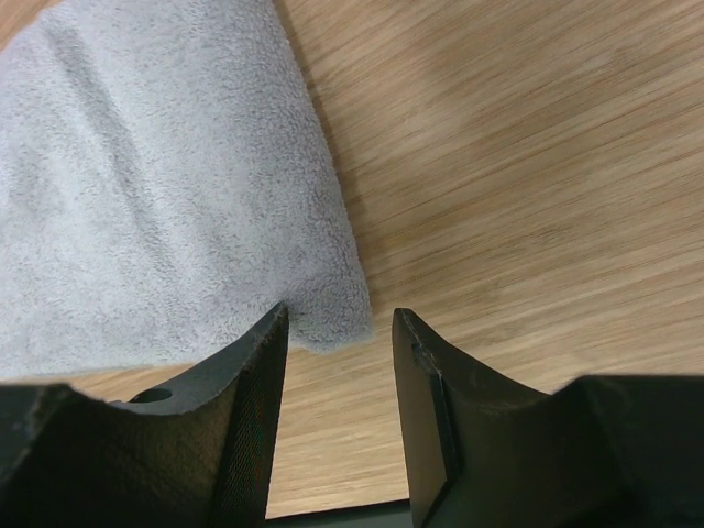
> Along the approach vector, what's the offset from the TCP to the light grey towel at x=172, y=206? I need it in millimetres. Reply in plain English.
The approach depth from the fingertips to the light grey towel is about 37 mm.
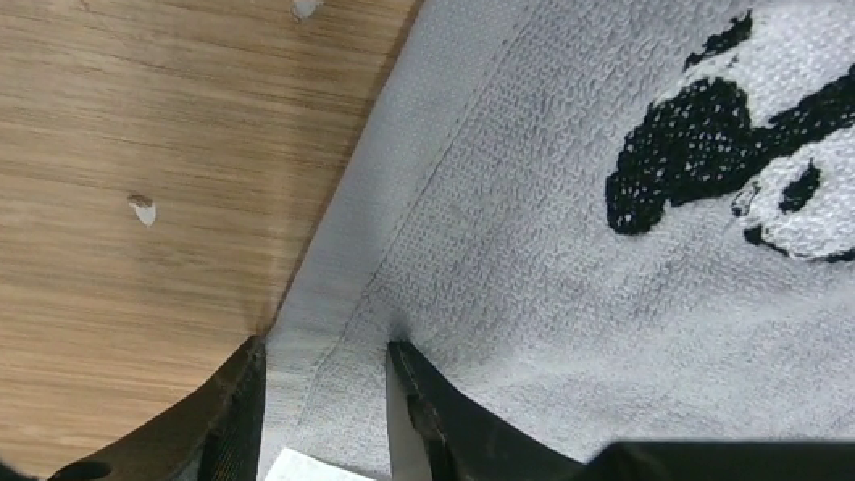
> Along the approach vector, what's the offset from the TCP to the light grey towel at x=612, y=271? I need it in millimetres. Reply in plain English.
The approach depth from the fingertips to the light grey towel is about 8 mm.
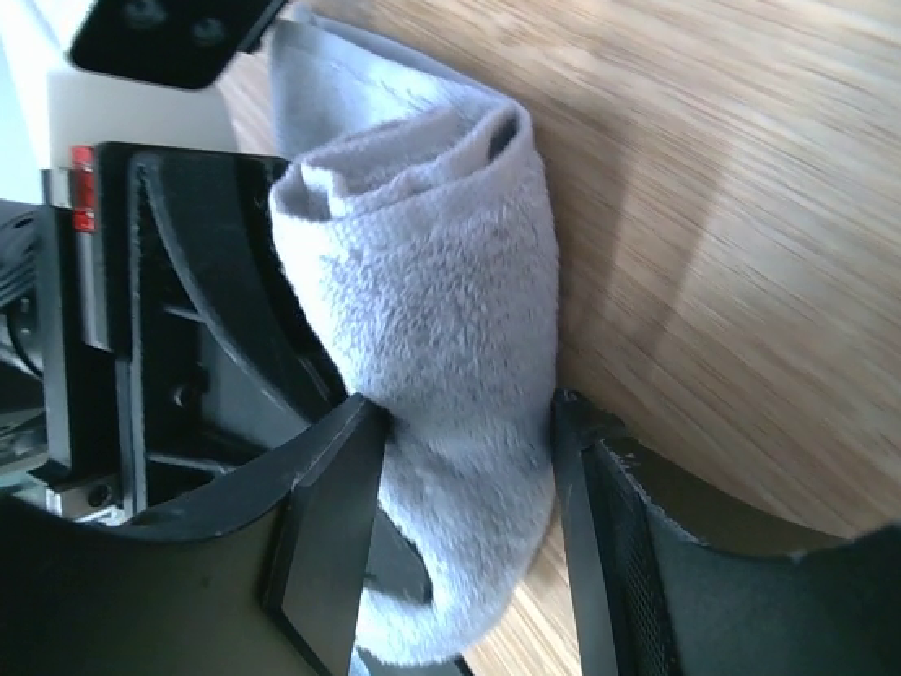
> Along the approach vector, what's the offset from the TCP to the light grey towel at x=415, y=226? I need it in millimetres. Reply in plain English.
The approach depth from the fingertips to the light grey towel is about 9 mm.
